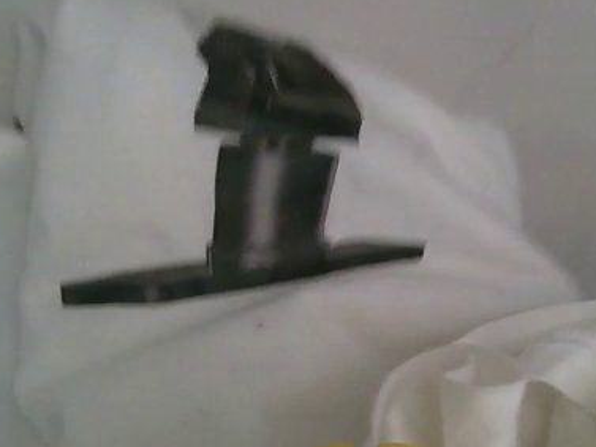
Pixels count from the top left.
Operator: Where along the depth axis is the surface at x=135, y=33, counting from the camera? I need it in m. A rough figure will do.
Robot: It's roughly 0.18 m from the lens.
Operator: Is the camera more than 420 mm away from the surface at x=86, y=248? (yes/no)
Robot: no
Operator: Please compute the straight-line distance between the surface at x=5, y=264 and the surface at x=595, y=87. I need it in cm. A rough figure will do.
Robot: Looks like 33 cm.
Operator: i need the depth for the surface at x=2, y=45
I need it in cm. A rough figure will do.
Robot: Roughly 19 cm from the viewpoint.
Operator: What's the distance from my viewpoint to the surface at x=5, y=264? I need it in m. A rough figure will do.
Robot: It's 0.18 m away.
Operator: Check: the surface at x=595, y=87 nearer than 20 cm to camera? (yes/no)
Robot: no
